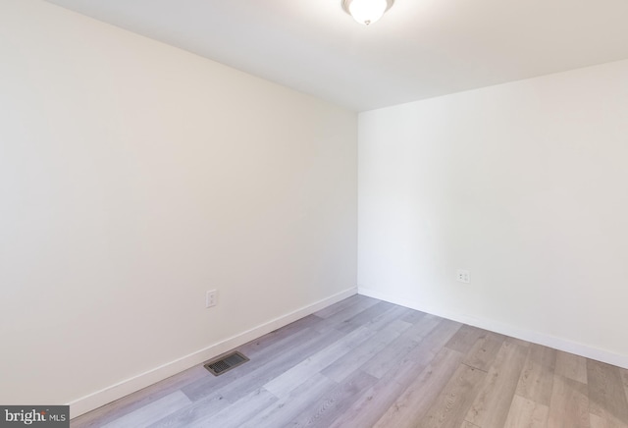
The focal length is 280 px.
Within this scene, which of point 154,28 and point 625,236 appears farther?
point 625,236

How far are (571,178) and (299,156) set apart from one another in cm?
216

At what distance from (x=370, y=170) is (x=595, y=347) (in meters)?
2.37

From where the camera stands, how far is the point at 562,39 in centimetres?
167

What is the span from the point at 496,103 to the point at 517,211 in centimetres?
94

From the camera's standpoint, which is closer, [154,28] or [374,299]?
[154,28]

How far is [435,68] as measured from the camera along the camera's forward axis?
2076 millimetres

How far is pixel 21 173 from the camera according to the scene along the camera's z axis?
1360mm

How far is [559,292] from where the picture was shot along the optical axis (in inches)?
86.2

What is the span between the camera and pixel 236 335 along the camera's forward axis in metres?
2.26

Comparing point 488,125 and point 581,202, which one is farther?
point 488,125

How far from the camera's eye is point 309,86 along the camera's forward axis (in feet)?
8.16

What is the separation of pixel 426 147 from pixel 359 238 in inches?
49.7

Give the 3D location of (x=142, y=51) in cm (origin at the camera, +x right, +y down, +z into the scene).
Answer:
(-104, -98, 170)

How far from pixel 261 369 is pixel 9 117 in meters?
1.98

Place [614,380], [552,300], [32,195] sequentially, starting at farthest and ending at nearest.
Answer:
[552,300] → [614,380] → [32,195]

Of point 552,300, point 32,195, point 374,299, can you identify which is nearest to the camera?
point 32,195

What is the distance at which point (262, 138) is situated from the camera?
2346mm

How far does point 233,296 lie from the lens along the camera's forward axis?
2.22m

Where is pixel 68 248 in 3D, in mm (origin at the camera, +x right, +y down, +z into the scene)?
(-1306, 185, 1495)

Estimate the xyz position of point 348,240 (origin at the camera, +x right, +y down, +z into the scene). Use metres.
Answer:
(0.41, 0.31, 3.30)

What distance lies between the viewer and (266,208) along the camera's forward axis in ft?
7.89

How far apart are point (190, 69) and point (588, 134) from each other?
2864mm
